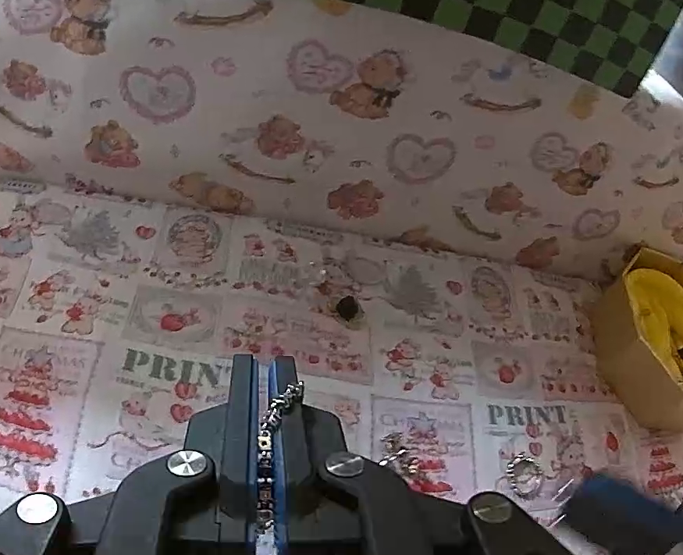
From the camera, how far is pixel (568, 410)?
approximately 24.2 centimetres

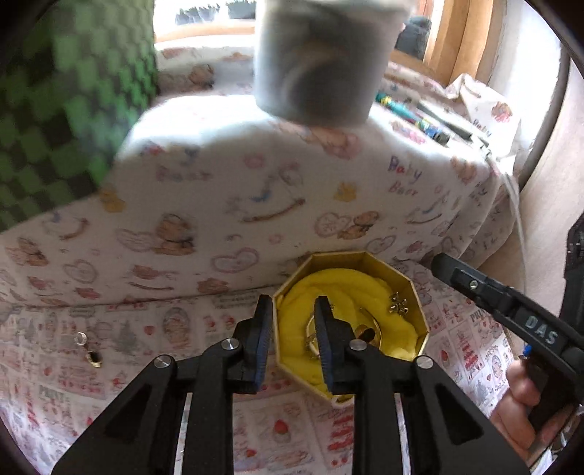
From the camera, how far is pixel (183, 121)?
approximately 9.4 centimetres

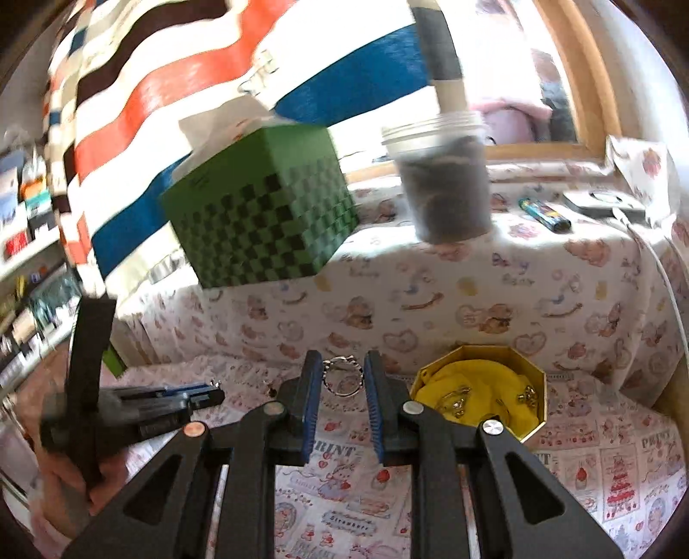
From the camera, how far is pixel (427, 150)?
approximately 17.0 centimetres

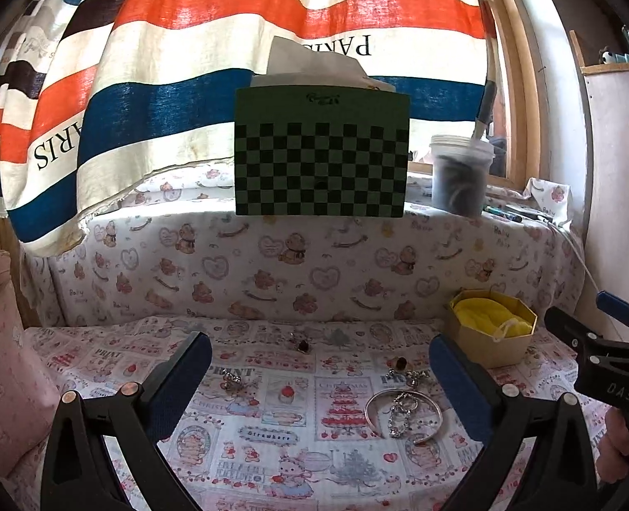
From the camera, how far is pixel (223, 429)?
approximately 15.6 centimetres

